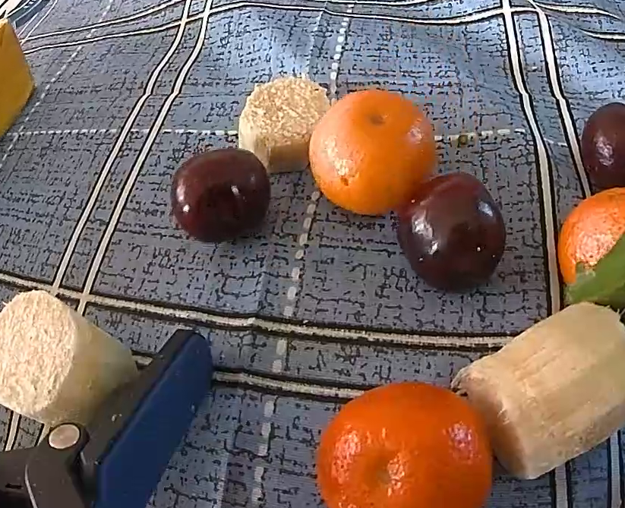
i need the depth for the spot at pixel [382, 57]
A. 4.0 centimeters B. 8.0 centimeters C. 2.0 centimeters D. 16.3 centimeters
D

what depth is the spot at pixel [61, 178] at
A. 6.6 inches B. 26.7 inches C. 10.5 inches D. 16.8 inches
A

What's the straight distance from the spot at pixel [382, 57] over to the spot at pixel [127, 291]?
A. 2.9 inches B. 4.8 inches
B

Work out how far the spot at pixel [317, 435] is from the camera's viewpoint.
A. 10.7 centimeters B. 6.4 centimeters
A

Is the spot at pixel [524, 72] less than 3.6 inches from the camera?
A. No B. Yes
A

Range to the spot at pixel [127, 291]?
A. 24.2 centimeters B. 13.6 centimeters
B

